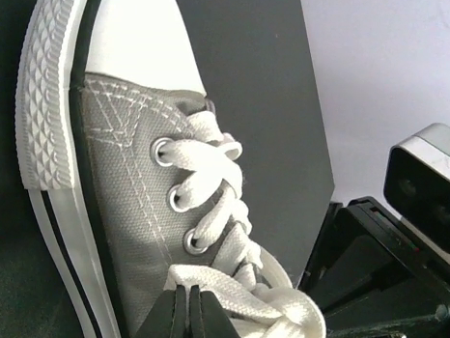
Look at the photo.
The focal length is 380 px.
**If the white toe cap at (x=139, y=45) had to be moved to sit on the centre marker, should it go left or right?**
right

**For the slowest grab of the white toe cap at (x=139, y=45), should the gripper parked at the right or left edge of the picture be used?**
right

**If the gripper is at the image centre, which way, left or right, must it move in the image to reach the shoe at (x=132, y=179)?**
left

